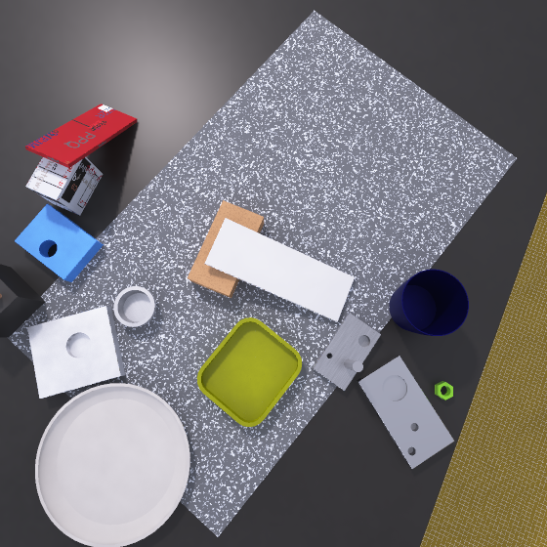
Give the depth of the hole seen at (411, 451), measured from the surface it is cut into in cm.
0.9 cm

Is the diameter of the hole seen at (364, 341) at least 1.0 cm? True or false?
true

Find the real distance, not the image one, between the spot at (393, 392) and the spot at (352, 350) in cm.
7.1 cm

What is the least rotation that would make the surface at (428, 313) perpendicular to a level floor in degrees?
90°

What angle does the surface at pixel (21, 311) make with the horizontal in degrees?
90°

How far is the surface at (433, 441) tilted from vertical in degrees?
90°

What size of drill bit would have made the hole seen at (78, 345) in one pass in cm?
3.1 cm

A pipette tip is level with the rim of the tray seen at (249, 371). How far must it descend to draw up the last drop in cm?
1.3 cm

